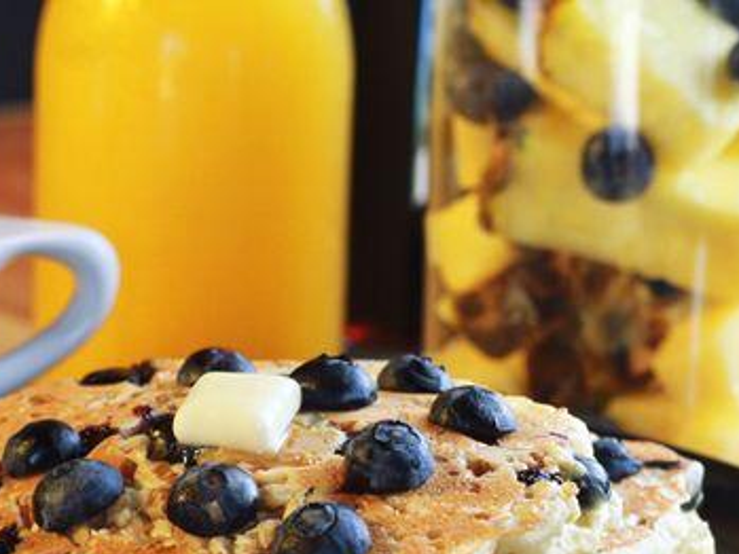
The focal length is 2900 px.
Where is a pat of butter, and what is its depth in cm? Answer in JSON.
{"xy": [238, 411], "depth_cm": 48.5}
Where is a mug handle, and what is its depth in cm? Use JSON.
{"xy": [66, 324], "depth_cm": 64.0}
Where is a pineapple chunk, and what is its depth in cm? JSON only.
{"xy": [668, 220], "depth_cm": 60.3}
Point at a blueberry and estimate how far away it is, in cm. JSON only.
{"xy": [320, 542], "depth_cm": 45.3}
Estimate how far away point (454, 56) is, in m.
0.641
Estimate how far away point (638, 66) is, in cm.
59.8
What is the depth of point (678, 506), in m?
0.507
